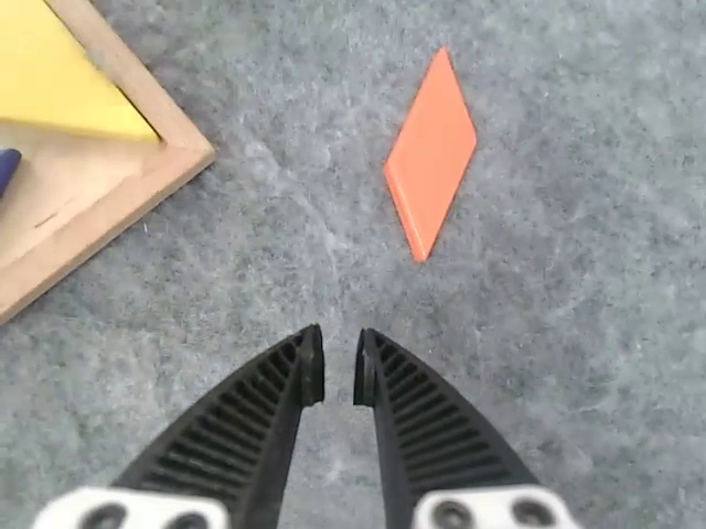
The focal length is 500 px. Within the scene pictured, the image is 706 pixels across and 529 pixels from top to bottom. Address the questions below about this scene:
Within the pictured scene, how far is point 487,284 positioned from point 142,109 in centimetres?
13.0

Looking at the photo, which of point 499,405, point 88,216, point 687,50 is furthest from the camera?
point 687,50

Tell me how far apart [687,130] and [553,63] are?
63 millimetres

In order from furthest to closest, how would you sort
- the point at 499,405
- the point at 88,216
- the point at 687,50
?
the point at 687,50 → the point at 499,405 → the point at 88,216

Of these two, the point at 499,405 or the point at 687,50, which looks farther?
the point at 687,50

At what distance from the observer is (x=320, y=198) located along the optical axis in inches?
6.78

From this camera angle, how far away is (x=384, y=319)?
0.175 m

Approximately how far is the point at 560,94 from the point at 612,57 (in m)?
0.028

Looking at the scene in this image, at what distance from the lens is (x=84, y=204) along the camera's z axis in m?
0.157

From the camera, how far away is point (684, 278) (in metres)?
0.196

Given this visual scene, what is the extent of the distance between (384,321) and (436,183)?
0.169ft

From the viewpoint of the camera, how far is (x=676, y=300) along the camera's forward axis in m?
0.194

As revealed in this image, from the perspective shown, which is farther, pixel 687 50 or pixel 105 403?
pixel 687 50

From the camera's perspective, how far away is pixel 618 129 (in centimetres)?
19.6

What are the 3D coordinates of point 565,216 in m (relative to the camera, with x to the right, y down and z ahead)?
(0.076, -0.018, 0.189)

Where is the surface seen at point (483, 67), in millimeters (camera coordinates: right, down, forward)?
(45, -74, 187)

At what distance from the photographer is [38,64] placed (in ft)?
0.495

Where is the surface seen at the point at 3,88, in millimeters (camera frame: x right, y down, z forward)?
(-108, -53, 148)

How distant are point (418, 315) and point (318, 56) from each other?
98 mm

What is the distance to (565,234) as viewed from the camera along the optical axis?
7.40 inches

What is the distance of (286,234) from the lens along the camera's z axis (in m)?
0.170

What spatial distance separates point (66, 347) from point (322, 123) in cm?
11.0
